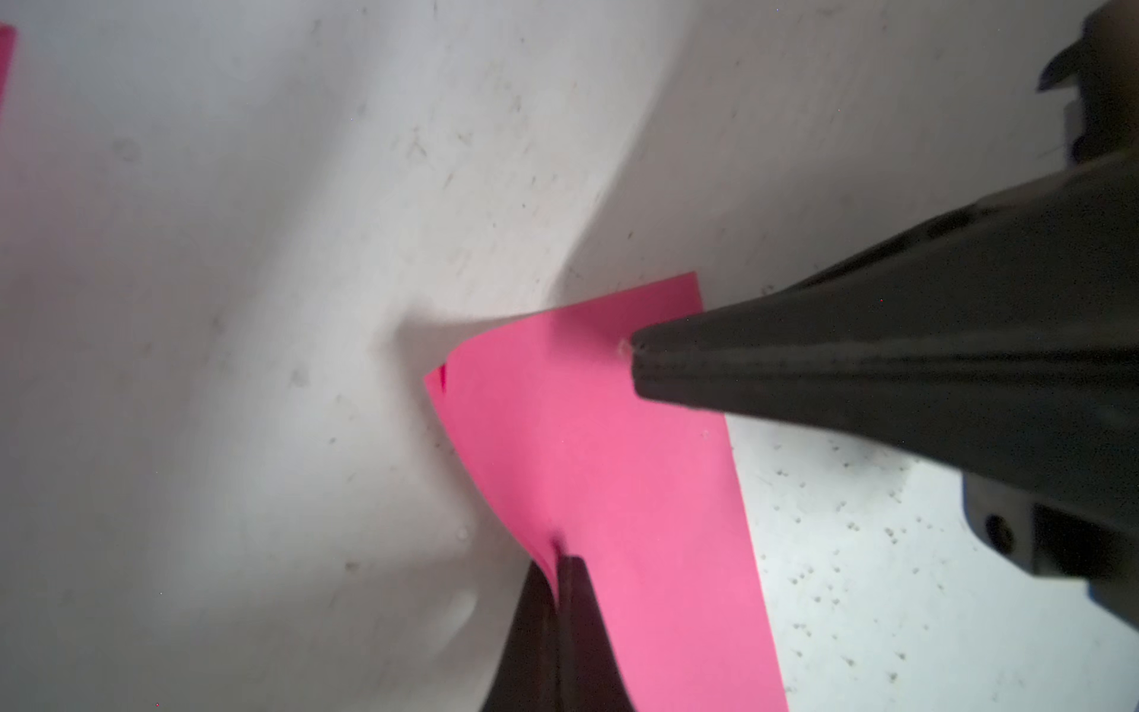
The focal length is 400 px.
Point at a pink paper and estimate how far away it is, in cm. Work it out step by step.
Location: (603, 470)
Edges: (517, 539), (740, 491)
Size in pixels = √((740 - 517)² + (539 - 491)²) = 228 px
Actual size ≈ 5.9 cm
Distance from the camera = focal length · actual size / size in pixels = 400 · 5.9 / 228 = 10.4 cm
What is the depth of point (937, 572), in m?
0.12
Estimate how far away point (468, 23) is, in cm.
8.3
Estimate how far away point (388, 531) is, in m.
0.09
